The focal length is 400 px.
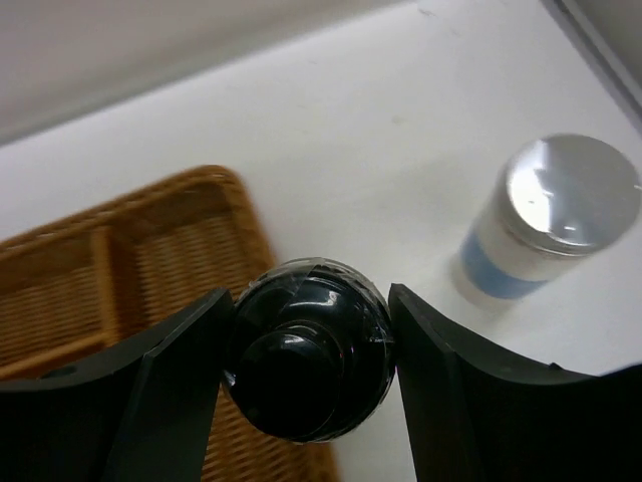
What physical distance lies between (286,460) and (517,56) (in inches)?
16.29

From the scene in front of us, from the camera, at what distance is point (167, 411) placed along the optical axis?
0.088 meters

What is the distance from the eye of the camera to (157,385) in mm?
83

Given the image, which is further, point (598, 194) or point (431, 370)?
point (598, 194)

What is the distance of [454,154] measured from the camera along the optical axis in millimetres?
354

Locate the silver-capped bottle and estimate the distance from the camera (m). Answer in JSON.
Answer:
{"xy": [547, 216], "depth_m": 0.173}

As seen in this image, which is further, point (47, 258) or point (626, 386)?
point (47, 258)

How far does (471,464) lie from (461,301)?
253 mm

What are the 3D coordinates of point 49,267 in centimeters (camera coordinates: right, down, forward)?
(-24.3, 2.0, 34.7)

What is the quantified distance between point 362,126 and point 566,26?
230 millimetres

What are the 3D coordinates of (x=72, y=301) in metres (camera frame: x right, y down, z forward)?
(-0.225, 0.052, 0.352)

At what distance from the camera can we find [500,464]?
6.2 cm

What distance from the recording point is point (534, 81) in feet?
1.208

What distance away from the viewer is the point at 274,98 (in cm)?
40.5

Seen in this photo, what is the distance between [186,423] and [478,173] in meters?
0.318

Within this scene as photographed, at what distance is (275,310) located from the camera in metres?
0.118

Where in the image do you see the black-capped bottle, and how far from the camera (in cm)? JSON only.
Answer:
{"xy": [306, 356], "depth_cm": 9.9}

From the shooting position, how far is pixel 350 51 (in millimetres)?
412

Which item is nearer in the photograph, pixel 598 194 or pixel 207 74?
pixel 598 194
